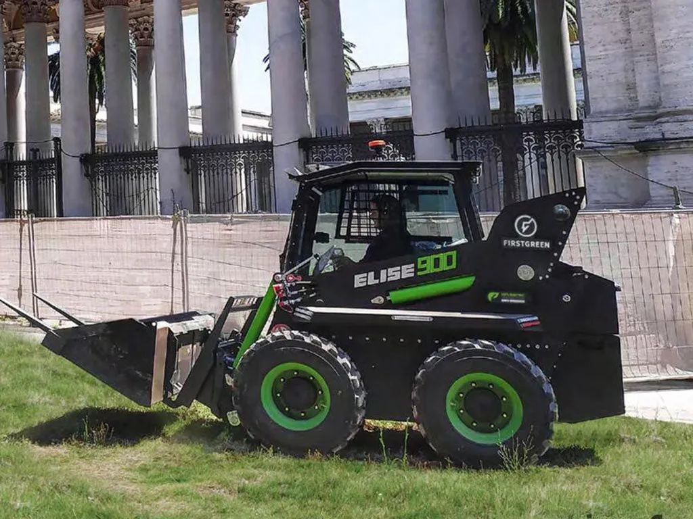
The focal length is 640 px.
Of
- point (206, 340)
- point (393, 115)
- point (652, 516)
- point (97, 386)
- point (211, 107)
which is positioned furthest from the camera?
point (393, 115)

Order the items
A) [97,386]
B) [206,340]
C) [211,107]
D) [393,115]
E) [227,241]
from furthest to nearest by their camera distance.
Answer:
[393,115], [211,107], [227,241], [97,386], [206,340]

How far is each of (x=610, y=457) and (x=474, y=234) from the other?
6.84 feet

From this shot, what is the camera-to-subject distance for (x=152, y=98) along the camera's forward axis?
1153 inches

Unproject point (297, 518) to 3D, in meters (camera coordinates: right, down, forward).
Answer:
(-0.31, 1.63, 3.98)

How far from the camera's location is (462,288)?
512 centimetres

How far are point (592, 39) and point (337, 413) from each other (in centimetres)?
1041

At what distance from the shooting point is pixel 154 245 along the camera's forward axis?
11258mm

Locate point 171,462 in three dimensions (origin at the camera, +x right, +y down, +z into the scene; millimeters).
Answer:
(-1437, 1670, 5223)

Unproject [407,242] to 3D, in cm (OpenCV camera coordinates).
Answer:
(52, -14, 544)

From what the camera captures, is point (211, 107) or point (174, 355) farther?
point (211, 107)

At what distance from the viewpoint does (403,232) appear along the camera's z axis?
216 inches

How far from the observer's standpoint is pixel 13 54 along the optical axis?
29469 millimetres

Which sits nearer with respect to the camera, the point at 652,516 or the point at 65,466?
the point at 652,516

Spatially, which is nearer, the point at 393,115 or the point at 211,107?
the point at 211,107

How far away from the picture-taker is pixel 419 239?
5449mm

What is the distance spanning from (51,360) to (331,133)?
11287 millimetres

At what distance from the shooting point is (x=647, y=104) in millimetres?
11922

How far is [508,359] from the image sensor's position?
4.84 metres

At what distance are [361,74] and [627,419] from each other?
43444mm

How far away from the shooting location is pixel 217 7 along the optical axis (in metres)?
23.0

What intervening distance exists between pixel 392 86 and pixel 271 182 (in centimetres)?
2962

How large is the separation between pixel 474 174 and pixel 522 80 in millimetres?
39463
